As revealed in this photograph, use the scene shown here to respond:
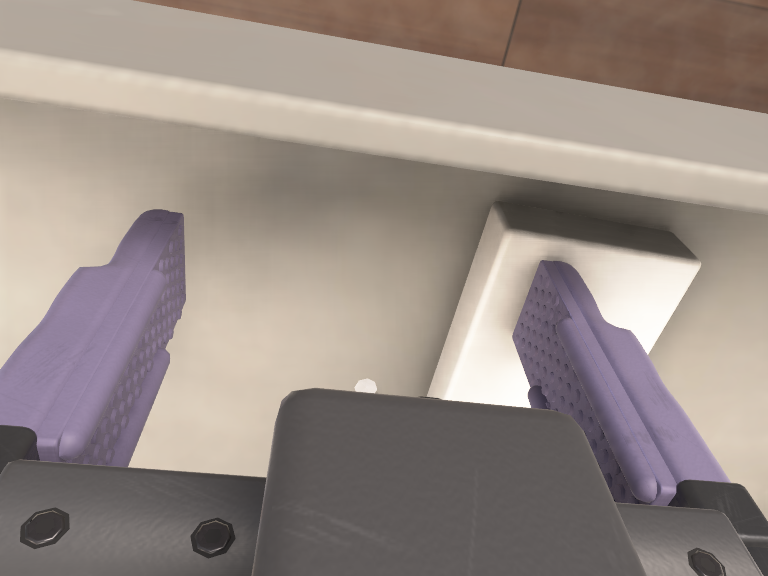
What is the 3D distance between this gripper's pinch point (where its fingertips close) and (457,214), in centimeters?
3.7

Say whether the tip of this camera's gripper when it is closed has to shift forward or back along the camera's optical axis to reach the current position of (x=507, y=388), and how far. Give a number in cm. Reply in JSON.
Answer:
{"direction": "forward", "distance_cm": 2.8}

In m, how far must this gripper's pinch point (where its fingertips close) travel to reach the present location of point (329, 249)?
0.024

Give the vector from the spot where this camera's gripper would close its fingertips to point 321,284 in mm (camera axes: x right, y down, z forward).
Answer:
(-14, 1, 26)

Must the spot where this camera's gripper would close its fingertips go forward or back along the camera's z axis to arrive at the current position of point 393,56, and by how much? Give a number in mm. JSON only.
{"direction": "back", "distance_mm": 25}

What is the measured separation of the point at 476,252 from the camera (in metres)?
0.177

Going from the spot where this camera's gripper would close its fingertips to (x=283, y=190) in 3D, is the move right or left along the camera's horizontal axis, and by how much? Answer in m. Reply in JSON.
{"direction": "left", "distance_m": 0.023}

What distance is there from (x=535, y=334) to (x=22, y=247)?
0.503 feet

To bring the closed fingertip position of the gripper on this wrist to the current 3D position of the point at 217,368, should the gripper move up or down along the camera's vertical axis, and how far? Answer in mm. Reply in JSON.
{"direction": "down", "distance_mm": 31}

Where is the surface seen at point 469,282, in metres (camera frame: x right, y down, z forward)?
(0.027, -0.002, 0.180)

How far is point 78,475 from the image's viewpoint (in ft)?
0.221

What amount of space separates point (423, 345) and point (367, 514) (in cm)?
15.6

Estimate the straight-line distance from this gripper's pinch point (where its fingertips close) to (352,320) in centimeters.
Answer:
3.7

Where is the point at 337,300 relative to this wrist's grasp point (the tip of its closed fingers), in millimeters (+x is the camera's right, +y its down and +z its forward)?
(-9, 6, 30)

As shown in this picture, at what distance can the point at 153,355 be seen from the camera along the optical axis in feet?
0.429

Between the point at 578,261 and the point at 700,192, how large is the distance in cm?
5.6

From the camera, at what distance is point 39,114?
0.493ft

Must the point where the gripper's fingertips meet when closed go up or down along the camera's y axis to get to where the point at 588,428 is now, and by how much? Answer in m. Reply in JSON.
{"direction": "down", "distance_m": 0.032}

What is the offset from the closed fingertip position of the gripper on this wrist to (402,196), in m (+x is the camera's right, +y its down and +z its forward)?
(0.012, -0.025, 0.010)

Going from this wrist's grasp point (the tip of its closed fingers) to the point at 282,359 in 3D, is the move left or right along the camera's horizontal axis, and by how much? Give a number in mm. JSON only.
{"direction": "left", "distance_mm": 30}
